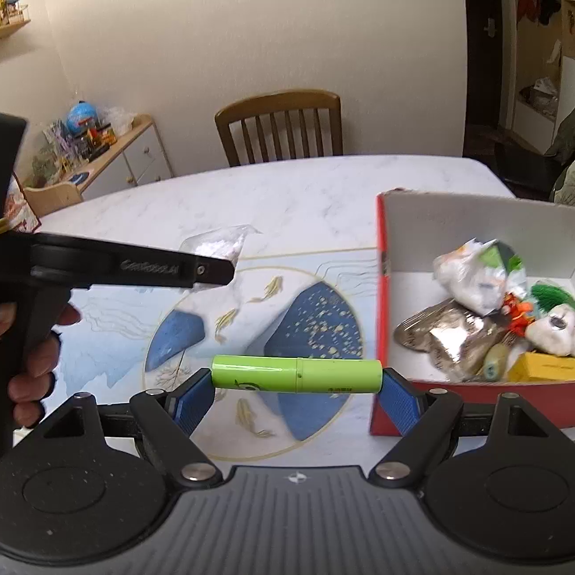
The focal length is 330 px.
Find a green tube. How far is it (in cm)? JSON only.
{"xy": [231, 372], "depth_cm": 13.4}
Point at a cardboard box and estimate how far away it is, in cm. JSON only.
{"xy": [563, 244], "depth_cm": 30.1}
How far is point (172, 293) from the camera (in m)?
0.43
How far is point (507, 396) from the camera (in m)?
0.08
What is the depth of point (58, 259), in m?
0.11
